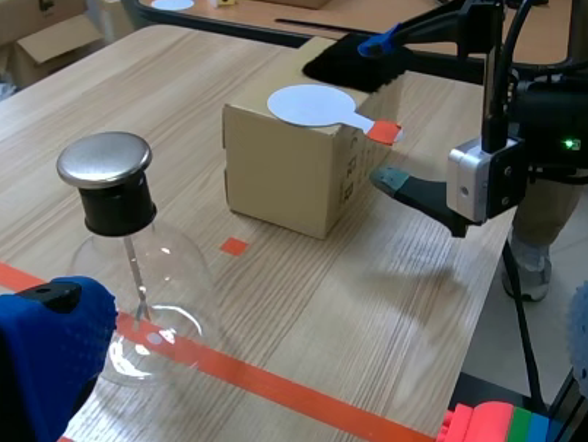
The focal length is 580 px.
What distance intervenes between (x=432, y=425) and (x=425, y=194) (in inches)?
6.97

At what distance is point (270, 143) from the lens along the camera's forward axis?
1.536ft

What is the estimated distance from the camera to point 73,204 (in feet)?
1.756

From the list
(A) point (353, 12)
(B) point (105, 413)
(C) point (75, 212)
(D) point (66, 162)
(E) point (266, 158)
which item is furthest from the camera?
(A) point (353, 12)

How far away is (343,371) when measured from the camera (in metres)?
0.387

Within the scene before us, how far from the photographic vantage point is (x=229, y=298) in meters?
0.442

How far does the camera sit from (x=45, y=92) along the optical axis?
72.0cm

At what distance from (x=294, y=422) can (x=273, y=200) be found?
8.09 inches

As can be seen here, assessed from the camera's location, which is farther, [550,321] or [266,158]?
[550,321]

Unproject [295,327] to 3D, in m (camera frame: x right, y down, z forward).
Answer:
(0.001, 0.079, 0.419)

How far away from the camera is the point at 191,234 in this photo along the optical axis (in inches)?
19.87

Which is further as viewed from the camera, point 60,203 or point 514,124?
point 60,203

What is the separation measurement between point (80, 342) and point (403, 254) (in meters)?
0.410

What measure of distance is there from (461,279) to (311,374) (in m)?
0.158

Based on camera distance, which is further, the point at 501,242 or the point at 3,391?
the point at 501,242

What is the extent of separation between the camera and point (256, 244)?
1.626 ft

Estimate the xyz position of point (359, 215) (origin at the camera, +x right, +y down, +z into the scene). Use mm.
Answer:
(61, -4, 532)

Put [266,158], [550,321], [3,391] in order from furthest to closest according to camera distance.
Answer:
1. [550,321]
2. [266,158]
3. [3,391]

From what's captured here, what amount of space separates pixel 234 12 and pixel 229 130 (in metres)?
0.528

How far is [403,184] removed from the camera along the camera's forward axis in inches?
18.15

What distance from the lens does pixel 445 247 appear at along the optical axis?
0.496 m

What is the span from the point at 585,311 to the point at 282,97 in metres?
0.402

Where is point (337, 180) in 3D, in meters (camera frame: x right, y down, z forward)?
(0.036, -0.033, 0.477)
